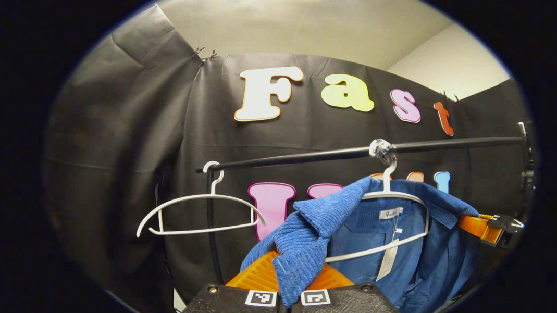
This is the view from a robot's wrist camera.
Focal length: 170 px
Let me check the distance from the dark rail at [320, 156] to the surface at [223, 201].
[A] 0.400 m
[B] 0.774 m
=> A
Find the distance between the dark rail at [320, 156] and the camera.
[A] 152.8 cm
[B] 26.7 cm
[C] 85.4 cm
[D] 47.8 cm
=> B
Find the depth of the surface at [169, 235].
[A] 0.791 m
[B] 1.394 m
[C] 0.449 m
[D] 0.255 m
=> C
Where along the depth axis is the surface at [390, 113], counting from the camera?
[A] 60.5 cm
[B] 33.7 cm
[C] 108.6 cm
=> A
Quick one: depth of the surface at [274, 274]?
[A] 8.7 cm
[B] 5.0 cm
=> A
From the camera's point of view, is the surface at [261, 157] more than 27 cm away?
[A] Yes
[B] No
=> A
